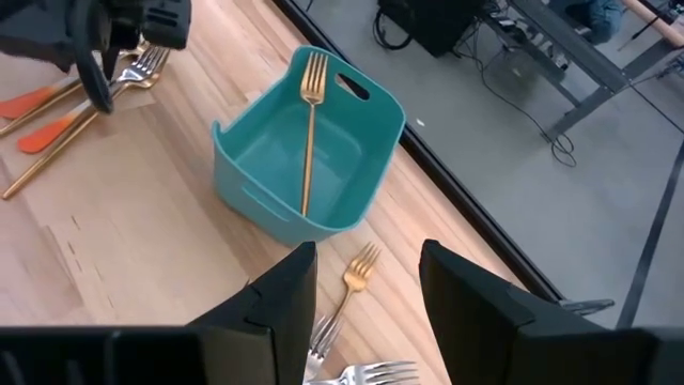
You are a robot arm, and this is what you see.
Q1. the thin gold utensil seen at (x=312, y=91) less than 100 millimetres from the end effector fingertips
A) Yes
B) No
A1. B) No

